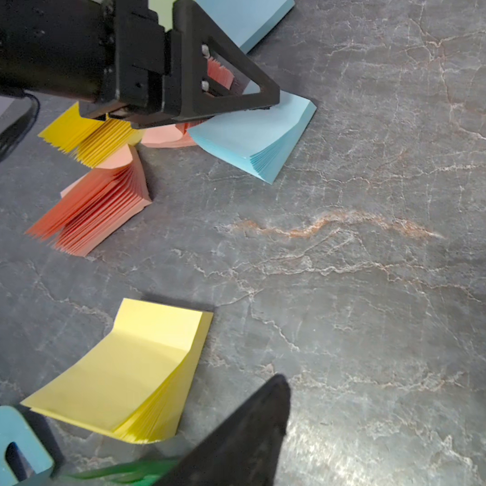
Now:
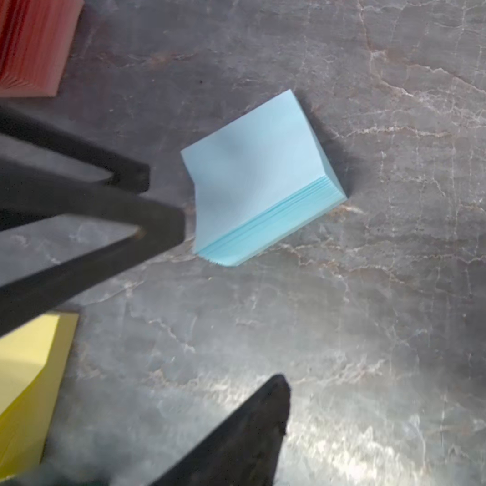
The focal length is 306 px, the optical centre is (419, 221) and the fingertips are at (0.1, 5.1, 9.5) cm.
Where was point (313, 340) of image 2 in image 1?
[399, 348]
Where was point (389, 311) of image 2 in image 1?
[467, 327]
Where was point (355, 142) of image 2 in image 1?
[437, 178]
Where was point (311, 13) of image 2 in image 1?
[401, 77]
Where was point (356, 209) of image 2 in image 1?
[437, 234]
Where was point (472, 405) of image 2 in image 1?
out of view
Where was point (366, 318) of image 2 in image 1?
[446, 332]
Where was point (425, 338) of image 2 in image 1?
out of view
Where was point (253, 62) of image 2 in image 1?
[355, 116]
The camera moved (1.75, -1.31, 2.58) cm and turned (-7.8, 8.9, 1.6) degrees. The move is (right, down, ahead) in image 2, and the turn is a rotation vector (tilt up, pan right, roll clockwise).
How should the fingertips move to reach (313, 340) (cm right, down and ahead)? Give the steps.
Match in image 1: (399, 348)
Lens distortion: small
With the camera's turn undone = (399, 348) rotated by (7.8, -8.9, -1.6) degrees = (355, 305)
Shift in x = 355 - 313 = 42 px
Pixels from centre = 355 - 419 = -64 px
Depth = (focal length · move right - pixels from centre · move ahead) / shift = (306 · 1.75 - (-64) · 2.58) / 42 = (535.5 - (-165.12)) / 42 = 700.62 / 42 = 16.7 cm
Right of the camera ≈ -5.8 cm
Down from the camera ≈ 6.1 cm
From the fingertips = (right, down, depth) - fingertips = (-5.8, 6.1, 16.7) - (0.1, 5.1, 9.5) = (-5.9, 1.0, 7.2) cm
If I closed now, would that point be between the fingertips? no
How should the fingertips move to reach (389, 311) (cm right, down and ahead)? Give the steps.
Match in image 1: (467, 327)
Lens distortion: small
With the camera's turn undone = (467, 327) rotated by (7.8, -8.9, -1.6) degrees = (420, 280)
Shift in x = 420 - 389 = 31 px
Pixels from centre = 420 - 419 = 1 px
Depth = (focal length · move right - pixels from centre · move ahead) / shift = (306 · 1.75 - 1 · 2.58) / 31 = (535.5 - 2.58) / 31 = 532.92 / 31 = 17.2 cm
Right of the camera ≈ -1.7 cm
Down from the camera ≈ 4.7 cm
From the fingertips = (right, down, depth) - fingertips = (-1.7, 4.7, 17.2) - (0.1, 5.1, 9.5) = (-1.8, -0.4, 7.7) cm
If I closed now, would that point be between the fingertips? no
